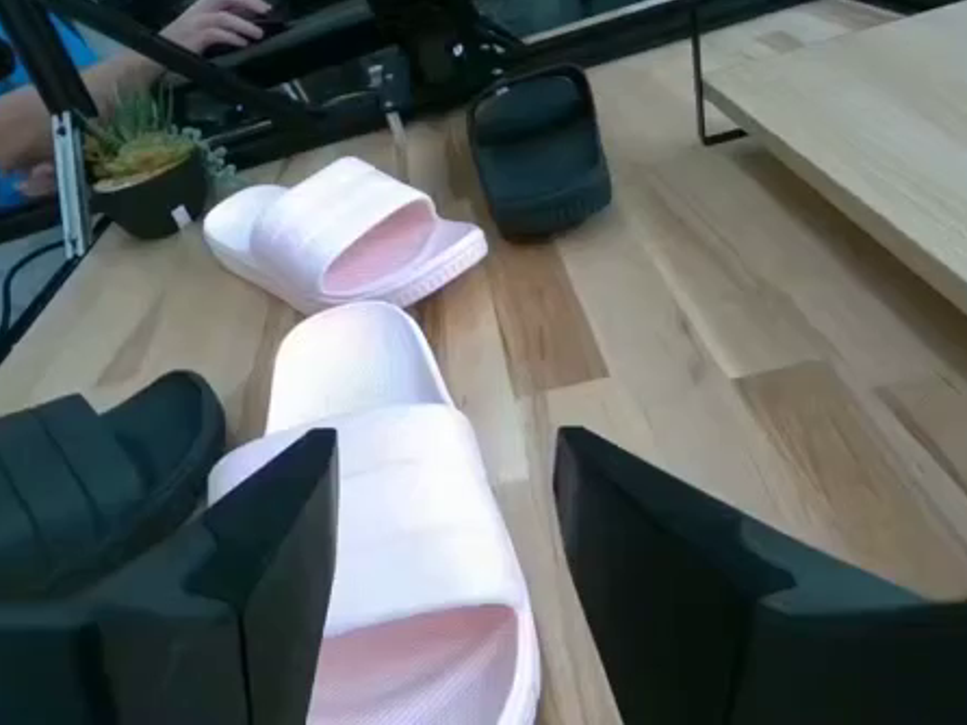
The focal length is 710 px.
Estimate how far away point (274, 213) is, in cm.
43.3
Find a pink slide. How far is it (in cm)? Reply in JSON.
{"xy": [334, 239], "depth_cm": 40.6}
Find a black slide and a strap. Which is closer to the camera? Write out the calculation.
Black slide: pixel (532, 118), depth ≈ 52.6 cm
Strap: pixel (347, 196), depth ≈ 42.8 cm
Depths: 42.8 < 52.6
Closer to the camera: strap
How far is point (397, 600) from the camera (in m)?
0.181
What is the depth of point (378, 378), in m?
0.312
